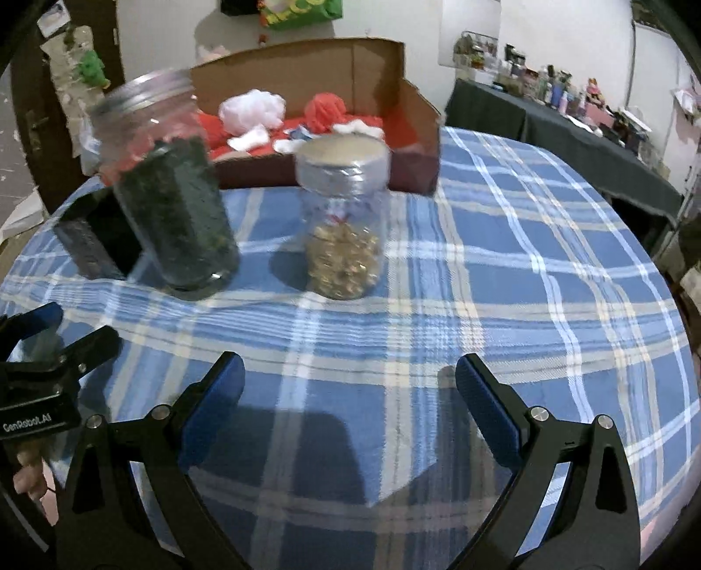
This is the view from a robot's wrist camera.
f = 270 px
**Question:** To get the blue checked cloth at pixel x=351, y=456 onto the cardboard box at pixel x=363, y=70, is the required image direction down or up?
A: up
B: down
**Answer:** A

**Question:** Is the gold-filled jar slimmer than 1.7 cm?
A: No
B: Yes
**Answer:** A

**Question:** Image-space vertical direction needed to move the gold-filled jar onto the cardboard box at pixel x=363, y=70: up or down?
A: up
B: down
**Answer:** A

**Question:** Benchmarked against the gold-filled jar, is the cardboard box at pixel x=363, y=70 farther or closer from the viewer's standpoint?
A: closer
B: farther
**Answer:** B

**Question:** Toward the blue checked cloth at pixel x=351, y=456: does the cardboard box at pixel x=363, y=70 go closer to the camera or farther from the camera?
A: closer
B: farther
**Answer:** A

